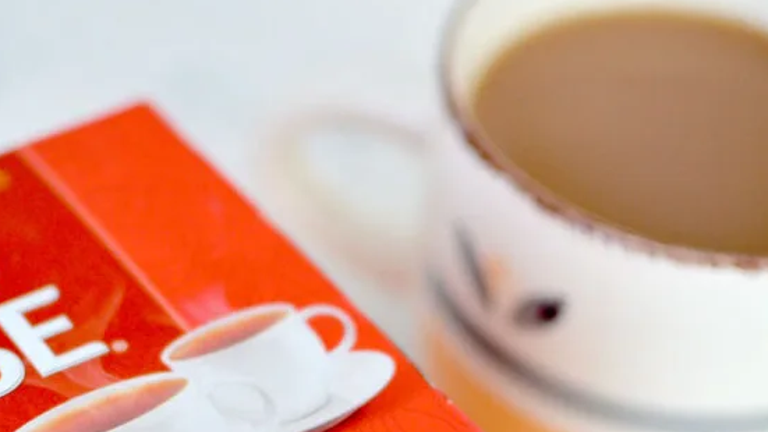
Measured side to side, is the mug handle at [336, 202] larger than 6 centimetres?
No

